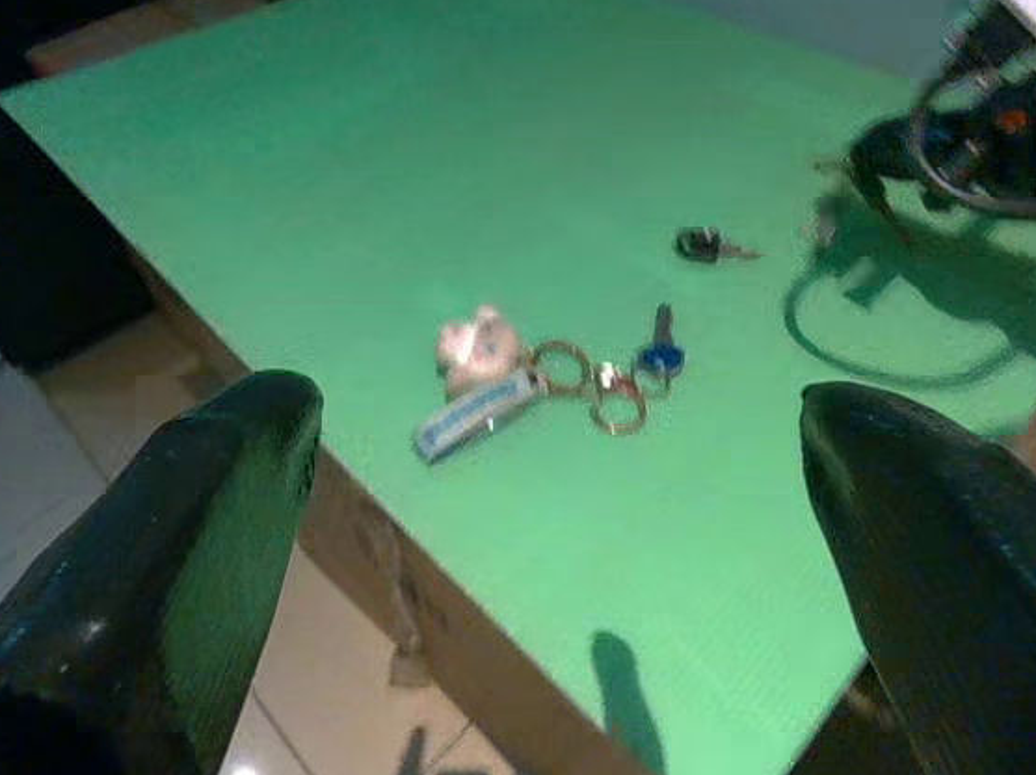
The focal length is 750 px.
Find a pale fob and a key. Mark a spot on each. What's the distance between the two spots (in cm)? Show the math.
Pale fob: at (478, 350), depth ≈ 31.8 cm
Key: at (661, 359), depth ≈ 33.5 cm
Offset across the image ≈ 8.1 cm
Depth offset = 33.5 - 31.8 = 1.7 cm
Straight-line distance = √(offset across the image² + depth offset²) = √(8.1² + 1.7²) = 8.3 cm
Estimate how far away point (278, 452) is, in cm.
8.1
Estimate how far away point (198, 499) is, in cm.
6.6
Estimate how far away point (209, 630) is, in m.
0.07
